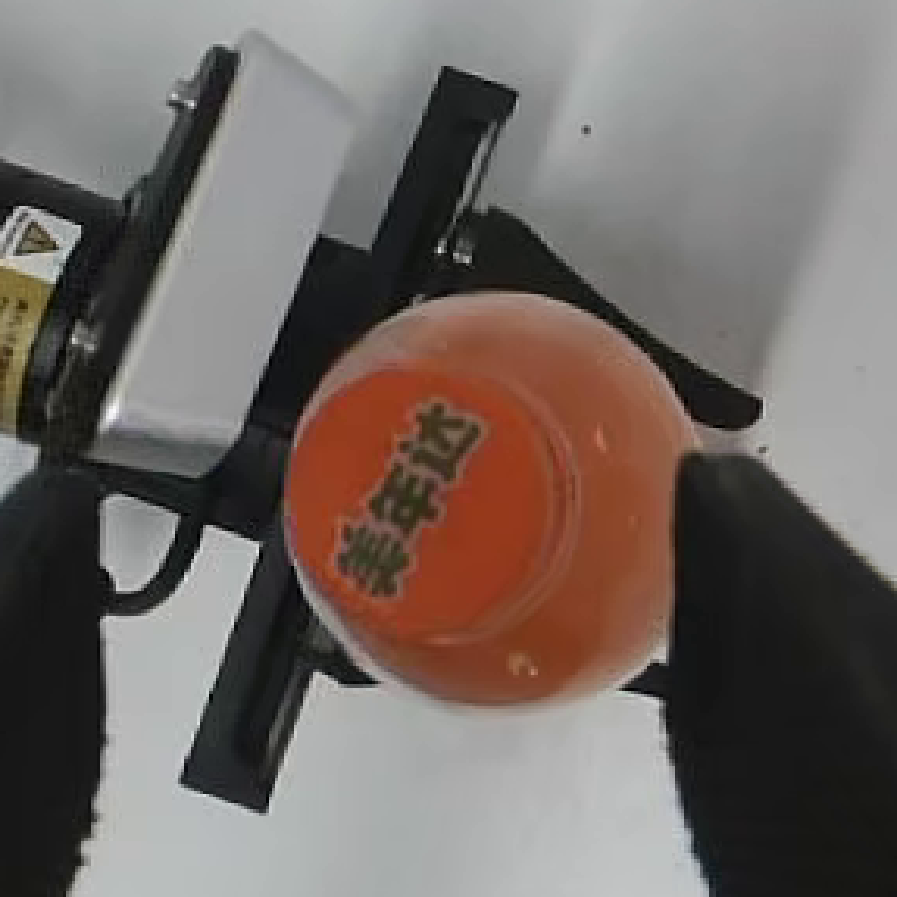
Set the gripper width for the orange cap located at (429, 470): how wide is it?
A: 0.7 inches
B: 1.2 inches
B
